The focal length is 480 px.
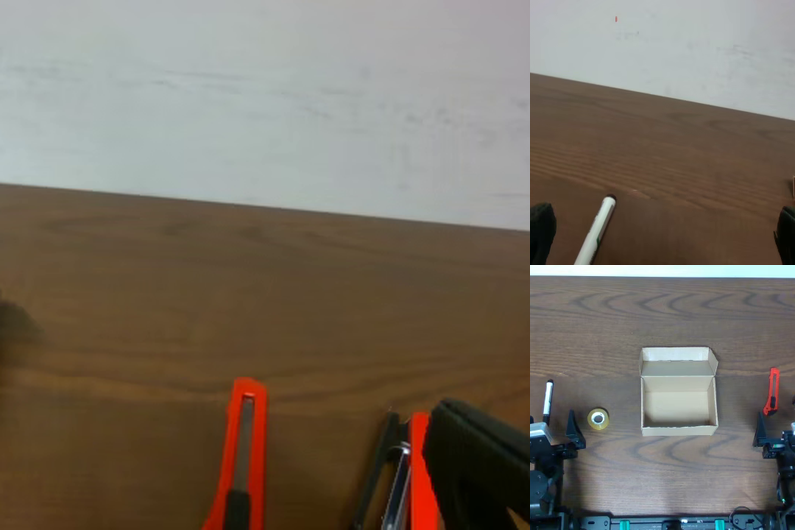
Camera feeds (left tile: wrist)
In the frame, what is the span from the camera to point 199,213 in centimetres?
58.9

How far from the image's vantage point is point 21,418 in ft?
0.92

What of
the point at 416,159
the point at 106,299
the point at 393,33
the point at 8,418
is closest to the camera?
the point at 8,418

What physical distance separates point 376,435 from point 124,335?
0.20m

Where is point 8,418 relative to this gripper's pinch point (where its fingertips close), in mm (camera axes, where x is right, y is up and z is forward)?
(-144, -63, 184)

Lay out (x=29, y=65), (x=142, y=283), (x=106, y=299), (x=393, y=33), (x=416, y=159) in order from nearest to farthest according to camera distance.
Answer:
(x=106, y=299) < (x=142, y=283) < (x=29, y=65) < (x=393, y=33) < (x=416, y=159)

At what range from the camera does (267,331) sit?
40.7 centimetres

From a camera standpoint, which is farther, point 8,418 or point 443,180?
point 443,180

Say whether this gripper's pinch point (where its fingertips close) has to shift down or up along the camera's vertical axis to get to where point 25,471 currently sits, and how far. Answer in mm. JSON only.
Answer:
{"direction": "down", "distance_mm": 83}

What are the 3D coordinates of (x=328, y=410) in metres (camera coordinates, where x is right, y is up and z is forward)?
(0.043, -0.101, 0.344)

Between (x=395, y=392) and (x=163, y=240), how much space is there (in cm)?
27.3

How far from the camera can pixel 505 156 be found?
0.65 metres

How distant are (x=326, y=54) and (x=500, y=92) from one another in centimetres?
21.2

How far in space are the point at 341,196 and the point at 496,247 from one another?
0.20 metres

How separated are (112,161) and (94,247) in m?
0.15

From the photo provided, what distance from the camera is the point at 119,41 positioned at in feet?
1.65

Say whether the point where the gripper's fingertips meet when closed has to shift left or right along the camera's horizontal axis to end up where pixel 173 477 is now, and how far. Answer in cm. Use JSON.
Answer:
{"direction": "left", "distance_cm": 3.7}

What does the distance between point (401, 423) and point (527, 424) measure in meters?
0.10

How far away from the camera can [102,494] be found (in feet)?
0.82

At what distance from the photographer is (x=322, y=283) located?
19.50 inches

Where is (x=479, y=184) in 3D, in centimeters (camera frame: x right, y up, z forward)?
(26.8, 10.3, 66.3)

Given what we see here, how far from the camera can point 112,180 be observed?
581 mm

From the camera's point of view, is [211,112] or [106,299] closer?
[106,299]

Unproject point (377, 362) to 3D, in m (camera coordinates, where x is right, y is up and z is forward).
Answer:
(0.087, -0.078, 0.401)

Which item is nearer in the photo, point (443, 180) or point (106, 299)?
point (106, 299)

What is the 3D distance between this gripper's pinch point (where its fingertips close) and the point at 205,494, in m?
0.20

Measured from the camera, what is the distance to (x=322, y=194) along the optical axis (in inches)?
25.10
